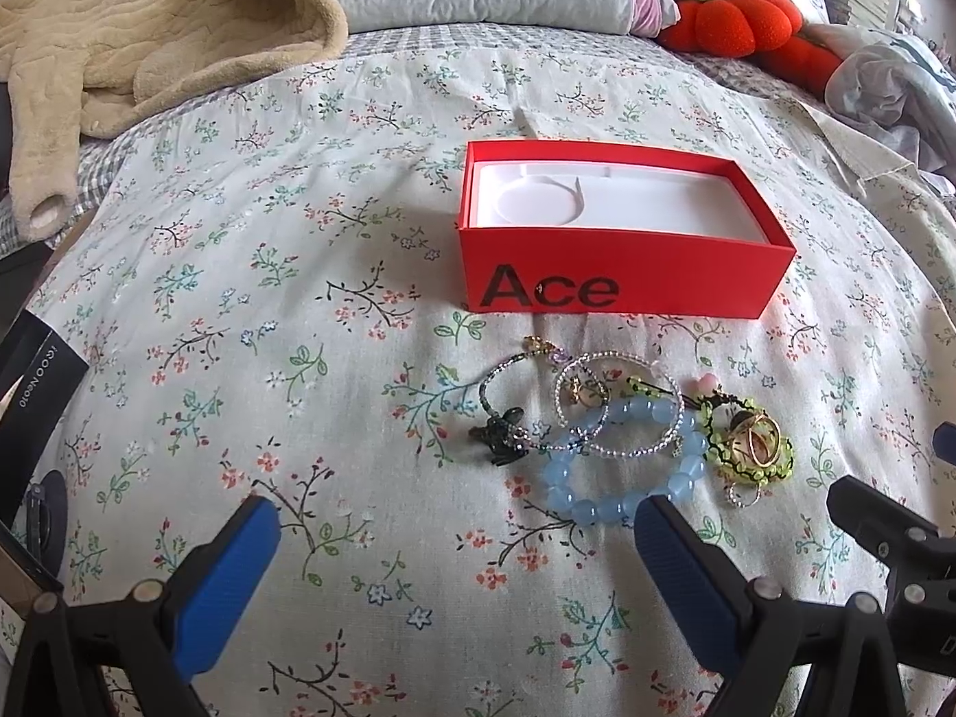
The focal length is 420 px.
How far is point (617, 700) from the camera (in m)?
0.12
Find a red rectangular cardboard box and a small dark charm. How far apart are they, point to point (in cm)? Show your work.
Red rectangular cardboard box: at (545, 241), depth ≈ 18.1 cm
Small dark charm: at (499, 433), depth ≈ 17.3 cm
Difference in the image plane ≈ 8.8 cm
Depth difference = 18.1 − 17.3 = 0.8 cm
Total distance = √(difference in the image plane² + depth difference²) = √(8.8² + 0.8²) = 8.8 cm
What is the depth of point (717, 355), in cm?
19.4
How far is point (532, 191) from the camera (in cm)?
22.3
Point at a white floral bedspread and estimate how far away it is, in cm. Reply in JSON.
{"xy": [259, 294], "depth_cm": 24.2}
